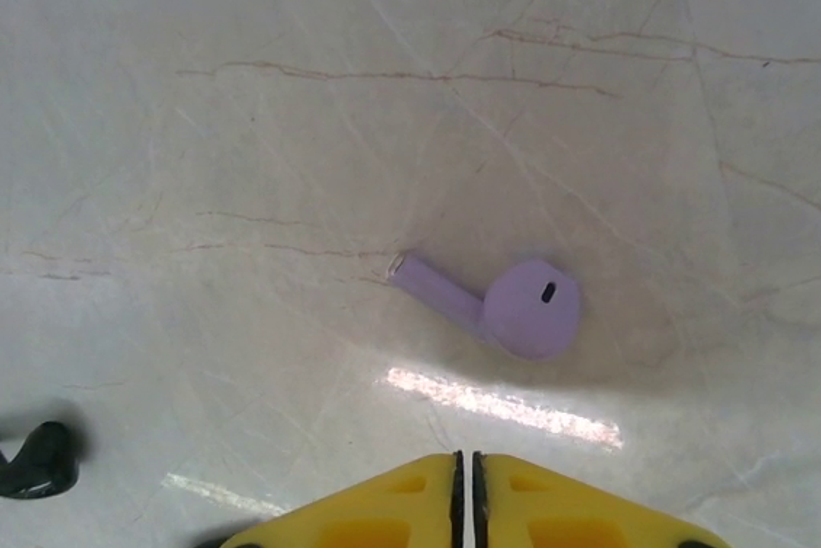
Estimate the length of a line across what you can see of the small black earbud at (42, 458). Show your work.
Physical size: about 1.6 cm
Endpoints: (42, 423), (42, 497)
Size in the image = 497 - 423 = 74 px
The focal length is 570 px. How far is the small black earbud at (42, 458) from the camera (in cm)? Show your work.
Depth = focal length * physical size / size in the image = 570 * 1.6 / 74 = 12.3 cm
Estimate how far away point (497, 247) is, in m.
0.099
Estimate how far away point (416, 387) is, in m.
0.112
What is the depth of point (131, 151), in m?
0.106
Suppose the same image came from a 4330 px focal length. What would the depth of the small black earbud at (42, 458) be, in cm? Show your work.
Depth = focal length * physical size / size in the image = 4330 * 1.6 / 74 = 93.6 cm
